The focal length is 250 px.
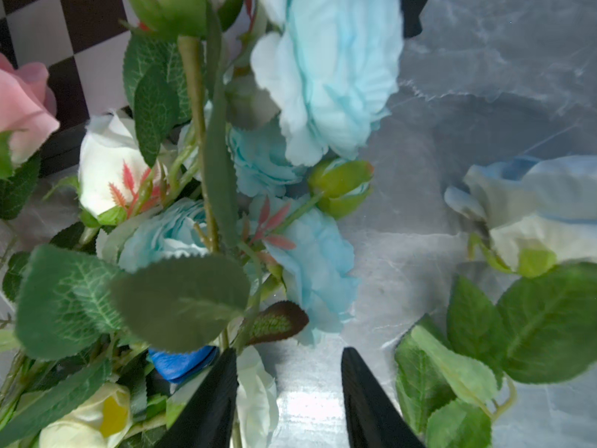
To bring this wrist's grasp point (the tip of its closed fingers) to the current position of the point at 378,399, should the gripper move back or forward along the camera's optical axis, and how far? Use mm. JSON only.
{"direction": "back", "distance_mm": 26}

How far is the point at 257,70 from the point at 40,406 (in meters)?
0.141

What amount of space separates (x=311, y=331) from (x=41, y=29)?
210mm

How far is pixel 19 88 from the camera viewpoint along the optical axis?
103 millimetres

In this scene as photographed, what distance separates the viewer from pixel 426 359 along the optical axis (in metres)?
0.155

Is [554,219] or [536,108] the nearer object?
[554,219]

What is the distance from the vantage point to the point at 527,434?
6.12 inches

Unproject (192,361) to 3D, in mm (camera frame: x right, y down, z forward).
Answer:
(-61, 73, 143)

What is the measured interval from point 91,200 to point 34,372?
11.8 centimetres

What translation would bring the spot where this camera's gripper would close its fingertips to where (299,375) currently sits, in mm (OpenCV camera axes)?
(3, 43, 69)

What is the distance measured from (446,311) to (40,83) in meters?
0.245

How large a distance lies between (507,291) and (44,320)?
0.194m

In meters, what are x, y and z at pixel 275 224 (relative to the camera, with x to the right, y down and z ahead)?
(-0.009, 0.000, 0.100)

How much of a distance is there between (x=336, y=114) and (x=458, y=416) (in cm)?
16.2

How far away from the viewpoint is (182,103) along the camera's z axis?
0.368 feet

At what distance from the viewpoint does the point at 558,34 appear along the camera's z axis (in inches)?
5.82

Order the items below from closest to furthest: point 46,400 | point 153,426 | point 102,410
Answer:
1. point 46,400
2. point 102,410
3. point 153,426

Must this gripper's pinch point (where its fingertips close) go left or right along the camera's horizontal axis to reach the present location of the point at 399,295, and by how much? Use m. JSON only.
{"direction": "right", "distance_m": 0.065}

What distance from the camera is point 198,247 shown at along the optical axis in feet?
0.345

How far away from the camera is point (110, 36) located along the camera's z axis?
13.1 centimetres

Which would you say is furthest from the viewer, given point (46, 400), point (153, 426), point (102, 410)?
point (153, 426)

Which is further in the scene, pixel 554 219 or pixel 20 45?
pixel 20 45

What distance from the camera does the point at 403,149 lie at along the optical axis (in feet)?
0.512

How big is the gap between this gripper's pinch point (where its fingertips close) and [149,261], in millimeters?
68

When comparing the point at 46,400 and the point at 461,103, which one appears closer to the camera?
the point at 46,400

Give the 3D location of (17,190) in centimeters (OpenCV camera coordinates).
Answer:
(-15.5, -1.7, 13.2)

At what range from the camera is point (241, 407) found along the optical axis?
122 millimetres
